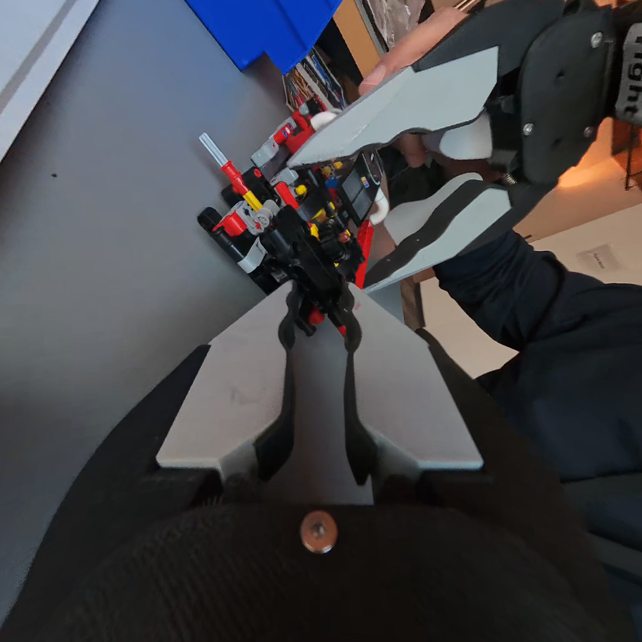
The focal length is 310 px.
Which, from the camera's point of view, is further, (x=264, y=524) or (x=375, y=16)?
(x=375, y=16)

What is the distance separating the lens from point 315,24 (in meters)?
0.20

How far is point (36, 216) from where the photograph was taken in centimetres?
9.6

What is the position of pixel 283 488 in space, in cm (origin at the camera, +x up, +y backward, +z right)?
(-7.8, -14.6, -1.7)

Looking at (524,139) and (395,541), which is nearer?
(395,541)

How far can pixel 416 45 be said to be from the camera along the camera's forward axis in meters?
0.16

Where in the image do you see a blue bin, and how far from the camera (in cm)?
[264,0], 19.1 cm

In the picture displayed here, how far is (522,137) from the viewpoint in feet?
0.50

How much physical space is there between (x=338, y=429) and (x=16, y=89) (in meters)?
0.20

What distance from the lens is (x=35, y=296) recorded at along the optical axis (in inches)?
3.55

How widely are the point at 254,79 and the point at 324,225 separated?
0.622 ft

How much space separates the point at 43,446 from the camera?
8.3 centimetres

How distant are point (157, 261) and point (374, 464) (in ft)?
0.37

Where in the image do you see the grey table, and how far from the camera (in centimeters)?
(92, 264), 10.6 centimeters

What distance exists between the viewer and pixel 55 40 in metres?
0.11

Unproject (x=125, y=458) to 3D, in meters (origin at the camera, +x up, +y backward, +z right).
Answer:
(-0.028, -0.065, -0.040)

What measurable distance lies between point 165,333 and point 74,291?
1.25 inches

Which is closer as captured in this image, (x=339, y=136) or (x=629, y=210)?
(x=339, y=136)

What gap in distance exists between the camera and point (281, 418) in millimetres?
73
